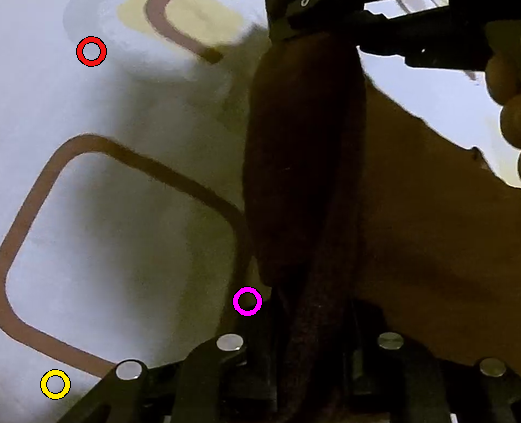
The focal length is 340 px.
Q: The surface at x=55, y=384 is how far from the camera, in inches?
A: I'd estimate 4.0 inches.
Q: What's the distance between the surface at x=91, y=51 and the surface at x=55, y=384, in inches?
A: Just about 6.5 inches.
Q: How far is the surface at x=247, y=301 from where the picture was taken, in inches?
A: About 6.0 inches from the camera.
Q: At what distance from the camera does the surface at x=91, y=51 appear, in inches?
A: It's roughly 6.1 inches from the lens.
